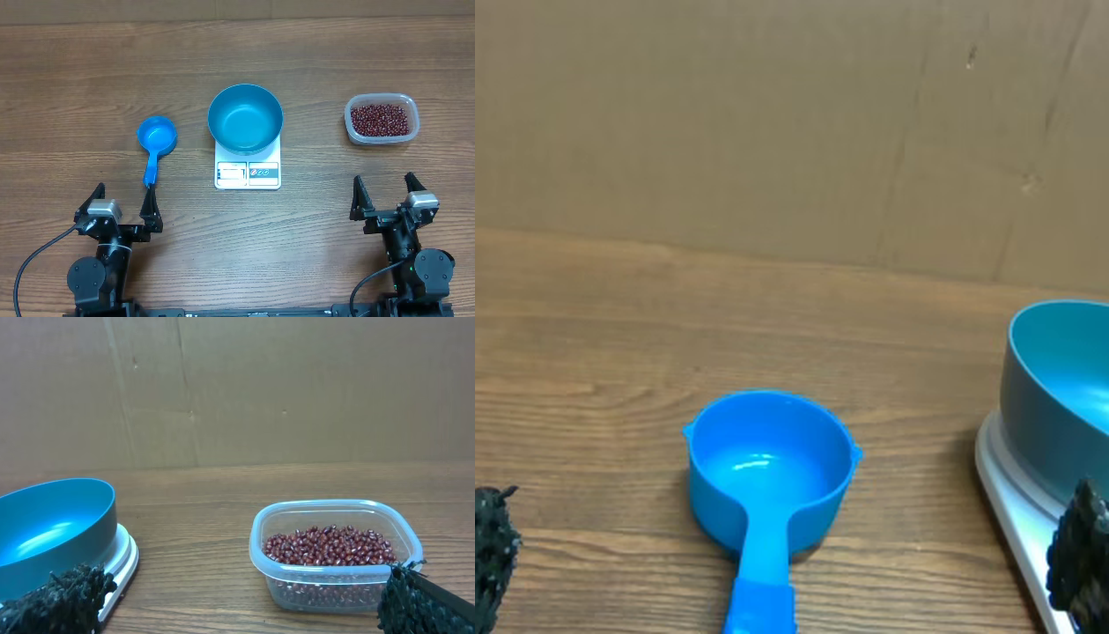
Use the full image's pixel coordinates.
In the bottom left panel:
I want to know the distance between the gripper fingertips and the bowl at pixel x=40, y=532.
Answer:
About 38.7cm.
